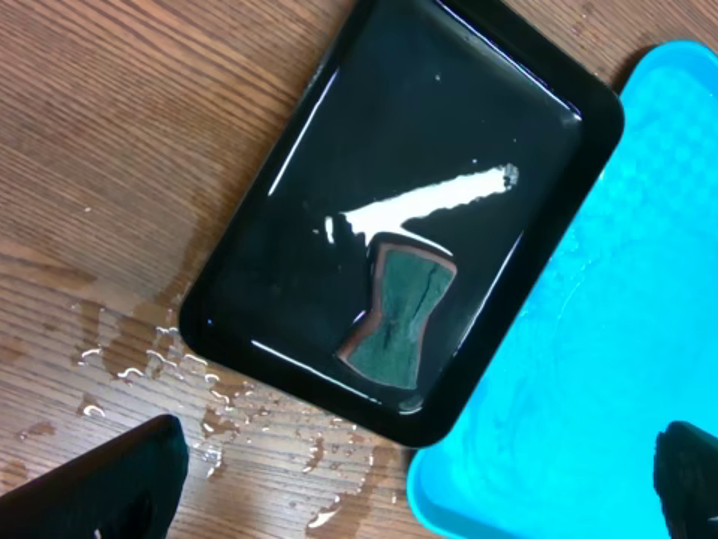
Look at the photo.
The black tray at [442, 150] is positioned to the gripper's right.
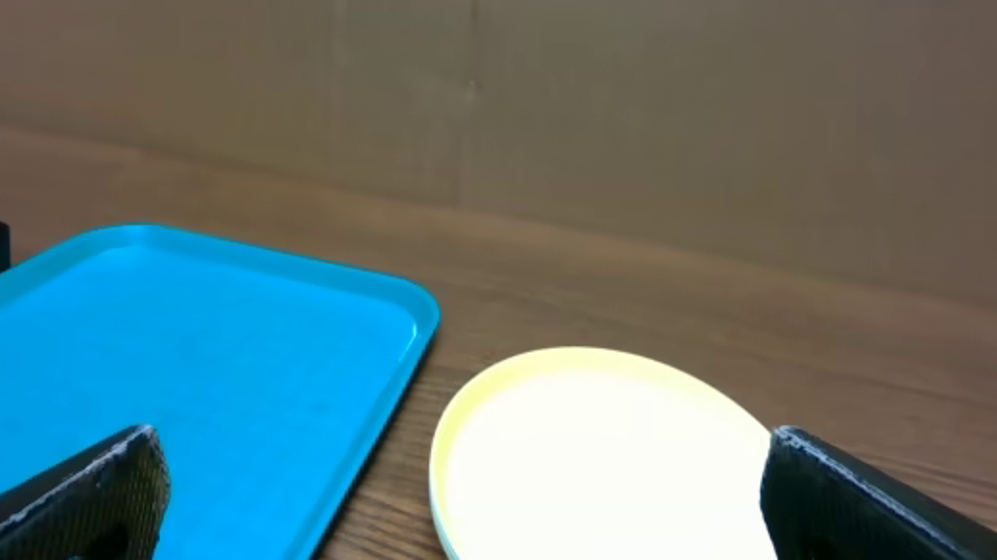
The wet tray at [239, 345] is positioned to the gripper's left.
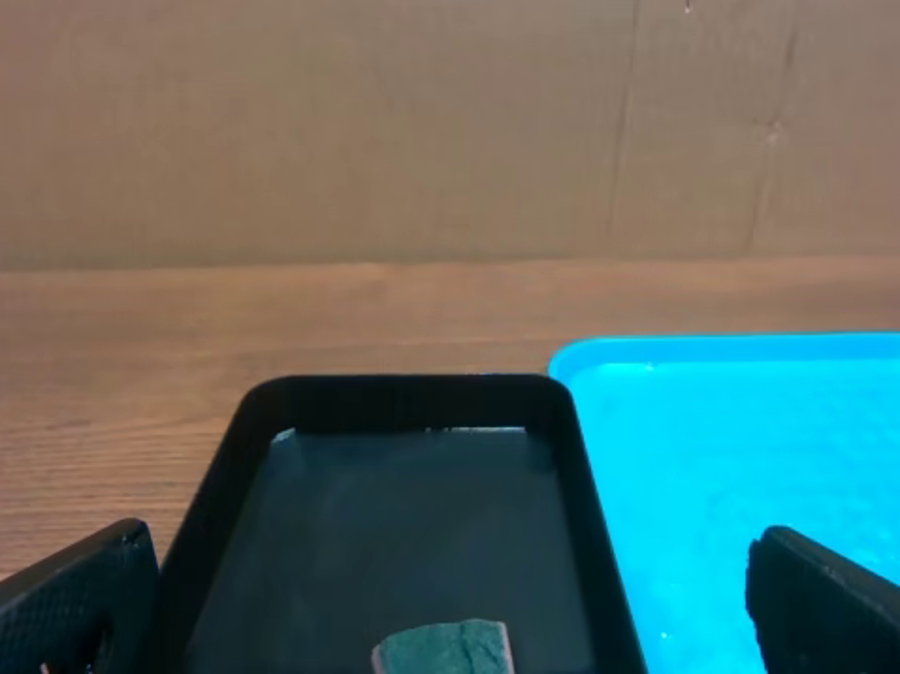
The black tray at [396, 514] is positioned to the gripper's left.
